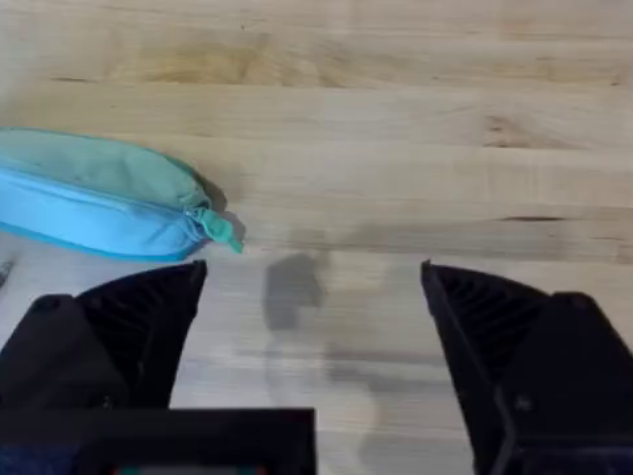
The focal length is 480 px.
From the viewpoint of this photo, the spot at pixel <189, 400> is 395 mm away.
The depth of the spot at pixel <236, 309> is 398 mm.
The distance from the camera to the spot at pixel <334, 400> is 393 mm.
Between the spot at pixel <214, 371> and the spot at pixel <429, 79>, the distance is 301 mm.
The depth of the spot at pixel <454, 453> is 390 mm.
